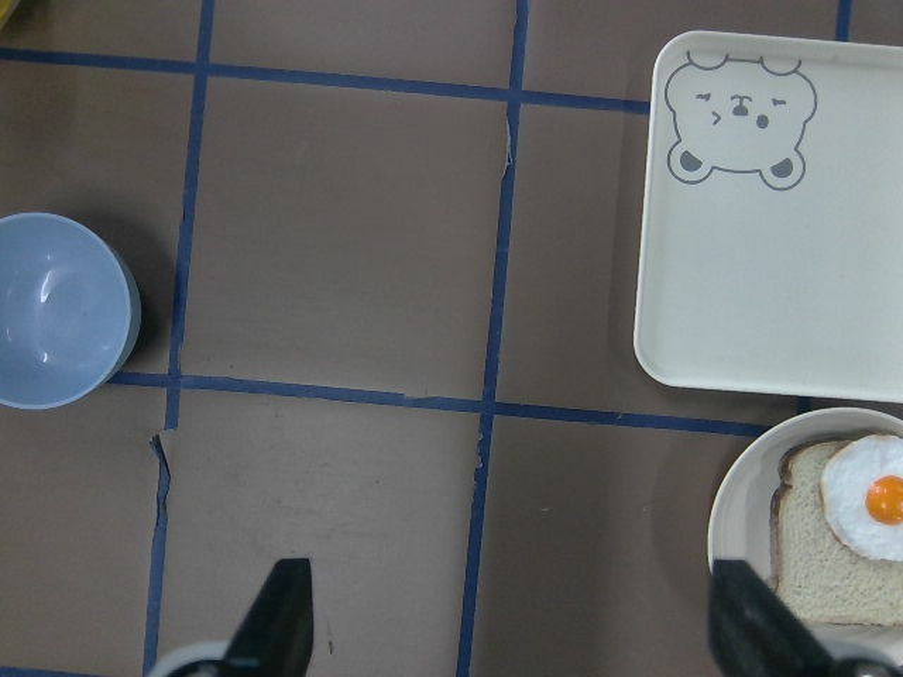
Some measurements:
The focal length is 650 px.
### Estimate how far the plate located at (734, 508) sits to the left or right of the gripper tips. Reply in plain English.
About 19.7 centimeters to the right.

### Along the viewing direction, how far away is the plate located at (734, 508)? Reply in plain English.
Maybe 49.1 centimeters.

